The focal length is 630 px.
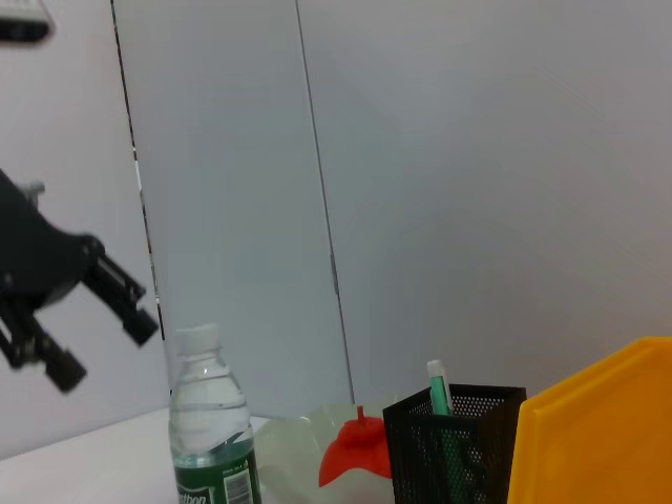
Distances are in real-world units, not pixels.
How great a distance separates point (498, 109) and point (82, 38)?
27.78 inches

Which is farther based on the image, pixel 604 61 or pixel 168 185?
pixel 168 185

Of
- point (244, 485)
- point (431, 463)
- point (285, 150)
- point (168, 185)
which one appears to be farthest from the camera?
point (168, 185)

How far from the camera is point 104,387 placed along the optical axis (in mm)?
966

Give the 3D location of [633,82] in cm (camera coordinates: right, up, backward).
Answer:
(22.7, 13.4, -50.2)

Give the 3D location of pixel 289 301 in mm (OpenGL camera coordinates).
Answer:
(-70, -62, -820)

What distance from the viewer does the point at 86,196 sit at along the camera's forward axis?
0.970 m

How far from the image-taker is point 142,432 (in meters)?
0.895

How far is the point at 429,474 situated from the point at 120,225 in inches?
29.26

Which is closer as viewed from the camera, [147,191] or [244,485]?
[244,485]

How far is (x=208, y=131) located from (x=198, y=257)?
18.8 cm

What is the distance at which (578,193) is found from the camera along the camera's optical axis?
542 millimetres

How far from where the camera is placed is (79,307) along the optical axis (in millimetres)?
951

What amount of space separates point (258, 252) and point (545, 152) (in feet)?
1.380

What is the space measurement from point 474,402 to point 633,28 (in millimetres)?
313

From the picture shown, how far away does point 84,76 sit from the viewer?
3.227 feet

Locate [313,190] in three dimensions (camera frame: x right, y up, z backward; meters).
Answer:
(-0.036, 0.076, -0.762)

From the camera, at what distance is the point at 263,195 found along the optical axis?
0.829m

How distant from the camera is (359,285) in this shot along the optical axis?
2.396 ft

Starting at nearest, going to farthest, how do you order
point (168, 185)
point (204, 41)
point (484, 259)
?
point (484, 259)
point (204, 41)
point (168, 185)

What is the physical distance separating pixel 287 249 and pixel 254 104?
190 millimetres

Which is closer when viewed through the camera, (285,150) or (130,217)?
(285,150)

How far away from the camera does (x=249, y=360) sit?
89.7cm
